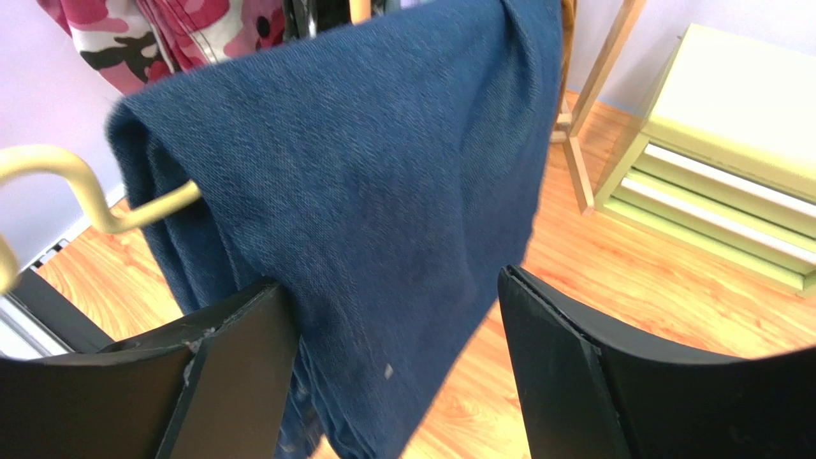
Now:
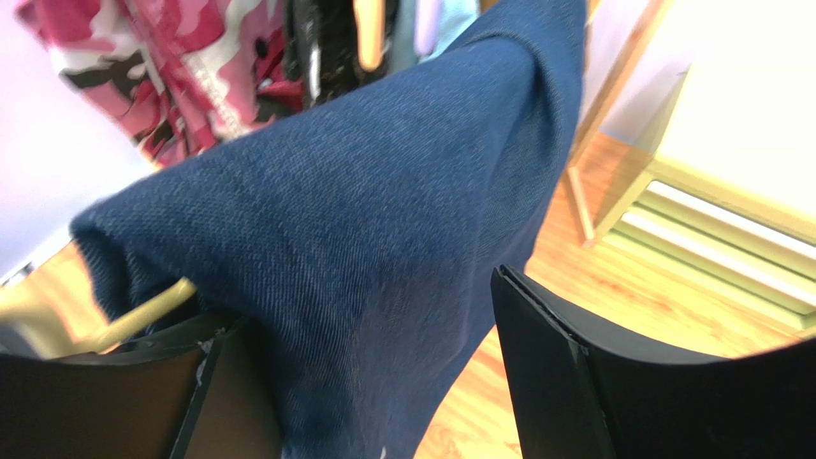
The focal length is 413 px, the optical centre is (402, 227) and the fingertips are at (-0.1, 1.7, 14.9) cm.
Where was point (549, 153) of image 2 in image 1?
[527, 92]
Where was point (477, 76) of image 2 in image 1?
[440, 16]
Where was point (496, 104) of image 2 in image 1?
[462, 41]
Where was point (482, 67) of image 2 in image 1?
[445, 10]
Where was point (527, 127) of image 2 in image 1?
[504, 73]
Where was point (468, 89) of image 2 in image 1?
[431, 26]
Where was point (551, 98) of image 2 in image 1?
[522, 40]
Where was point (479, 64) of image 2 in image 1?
[441, 8]
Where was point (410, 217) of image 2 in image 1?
[382, 128]
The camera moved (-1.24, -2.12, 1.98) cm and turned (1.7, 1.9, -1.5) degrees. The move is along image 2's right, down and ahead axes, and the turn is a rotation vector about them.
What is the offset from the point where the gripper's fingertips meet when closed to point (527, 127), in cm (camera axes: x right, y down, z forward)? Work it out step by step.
In image 1: (504, 73)
Lens distortion: small
Without the rotation = (504, 73) rotated by (-1.7, -1.9, 1.5) degrees = (492, 90)
Parallax in y = 90 - 127 = -37 px
Pixels from centre = 90 - 227 = -137 px
Depth = (focal length * move down - pixels from centre * move ahead) / parallax = (413 * (-2.12) - (-137) * 1.98) / (-37) = (-875.56 - (-271.26)) / (-37) = -604.3 / (-37) = 16.3 cm
Right of the camera = (x - centre x) * depth / focal length = (527 - 402) * 16.3 / 413 = 4.9 cm
Down from the camera = (y - centre y) * depth / focal length = (127 - 227) * 16.3 / 413 = -3.9 cm
From the fingertips = (right, down, depth) - fingertips = (4.9, -3.9, 16.3) - (-0.1, 1.7, 14.9) = (5.0, -5.6, 1.4) cm
Between the fingers? no
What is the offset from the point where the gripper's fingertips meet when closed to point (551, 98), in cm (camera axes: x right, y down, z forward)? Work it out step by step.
In image 1: (522, 40)
Lens distortion: small
Without the rotation = (522, 40) rotated by (-1.7, -1.9, 1.5) degrees = (510, 59)
Parallax in x = 510 - 551 = -41 px
Pixels from centre = 510 - 402 = 108 px
Depth = (focal length * move right - pixels from centre * move ahead) / parallax = (413 * (-1.24) - 108 * 1.98) / (-41) = (-512.12 - 213.84) / (-41) = -725.96 / (-41) = 17.7 cm
Right of the camera = (x - centre x) * depth / focal length = (551 - 402) * 17.7 / 413 = 6.4 cm
Down from the camera = (y - centre y) * depth / focal length = (98 - 227) * 17.7 / 413 = -5.5 cm
From the fingertips = (right, down, depth) - fingertips = (6.4, -5.5, 17.7) - (-0.1, 1.7, 14.9) = (6.5, -7.2, 2.8) cm
Between the fingers? no
